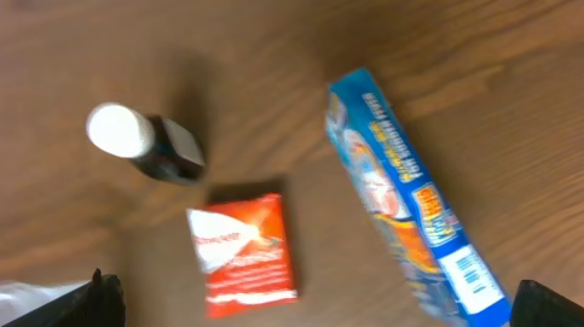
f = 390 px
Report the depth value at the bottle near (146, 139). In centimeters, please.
25.2 centimeters

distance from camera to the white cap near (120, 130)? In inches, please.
9.5 inches

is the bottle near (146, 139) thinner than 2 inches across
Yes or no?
yes

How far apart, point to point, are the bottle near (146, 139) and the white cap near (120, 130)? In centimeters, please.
1.7 centimeters

